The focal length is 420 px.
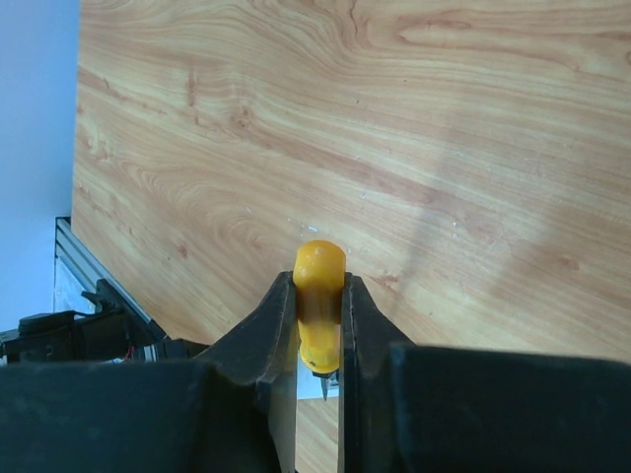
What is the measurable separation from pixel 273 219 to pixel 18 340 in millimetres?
321

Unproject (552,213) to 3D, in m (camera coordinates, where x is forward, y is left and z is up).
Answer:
(0.213, -0.121, 0.012)

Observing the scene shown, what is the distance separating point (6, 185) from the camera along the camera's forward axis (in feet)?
2.20

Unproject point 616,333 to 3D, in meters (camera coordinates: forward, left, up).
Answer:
(0.199, -0.143, -0.046)

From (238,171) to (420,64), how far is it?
19.3 centimetres

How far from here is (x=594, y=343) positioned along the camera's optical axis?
0.21 m

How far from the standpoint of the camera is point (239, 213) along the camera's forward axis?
0.39 m

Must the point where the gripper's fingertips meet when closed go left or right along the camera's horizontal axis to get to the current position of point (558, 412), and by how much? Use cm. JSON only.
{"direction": "right", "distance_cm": 2.4}

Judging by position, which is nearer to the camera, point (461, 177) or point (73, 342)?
point (461, 177)

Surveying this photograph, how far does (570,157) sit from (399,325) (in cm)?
14.3

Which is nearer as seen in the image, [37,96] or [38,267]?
[37,96]

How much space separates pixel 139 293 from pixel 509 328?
46.5cm

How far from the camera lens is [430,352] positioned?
0.04 m

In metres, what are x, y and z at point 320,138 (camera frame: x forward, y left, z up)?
(0.314, -0.004, 0.073)

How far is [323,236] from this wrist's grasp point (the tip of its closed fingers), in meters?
0.17

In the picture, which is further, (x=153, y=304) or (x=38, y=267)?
(x=38, y=267)

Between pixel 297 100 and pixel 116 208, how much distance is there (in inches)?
14.33

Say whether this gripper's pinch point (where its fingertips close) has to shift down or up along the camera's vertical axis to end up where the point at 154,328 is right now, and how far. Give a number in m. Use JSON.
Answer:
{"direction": "down", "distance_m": 0.098}

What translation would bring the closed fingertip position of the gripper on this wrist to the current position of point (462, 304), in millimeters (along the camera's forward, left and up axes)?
(101, -93, -23)

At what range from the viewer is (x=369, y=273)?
29.6cm

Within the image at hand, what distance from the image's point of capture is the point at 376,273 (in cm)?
29.2

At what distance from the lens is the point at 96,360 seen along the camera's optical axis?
1.667ft

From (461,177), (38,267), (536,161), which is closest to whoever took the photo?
(536,161)

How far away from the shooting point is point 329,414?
1.101 feet

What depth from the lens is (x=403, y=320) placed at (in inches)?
11.01

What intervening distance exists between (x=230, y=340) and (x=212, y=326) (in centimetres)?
36.9

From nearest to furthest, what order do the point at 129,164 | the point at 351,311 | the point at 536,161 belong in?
the point at 351,311 < the point at 536,161 < the point at 129,164
